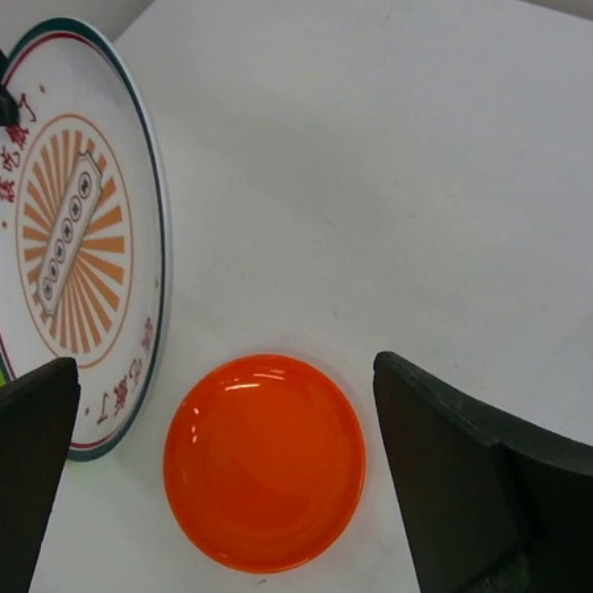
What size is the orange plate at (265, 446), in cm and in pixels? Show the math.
Physical size: about 15.1 cm
Edges: (264, 355), (264, 572)
Size in the image = 572 - 355 = 217 px
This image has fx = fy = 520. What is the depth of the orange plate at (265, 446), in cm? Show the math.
Depth = focal length * physical size / size in the image = 520 * 15.1 / 217 = 36.2 cm
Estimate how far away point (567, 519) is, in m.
0.06
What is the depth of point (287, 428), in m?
0.38
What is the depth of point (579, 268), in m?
0.36
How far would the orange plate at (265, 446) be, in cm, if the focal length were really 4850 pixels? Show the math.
Depth = focal length * physical size / size in the image = 4850 * 15.1 / 217 = 337.5 cm
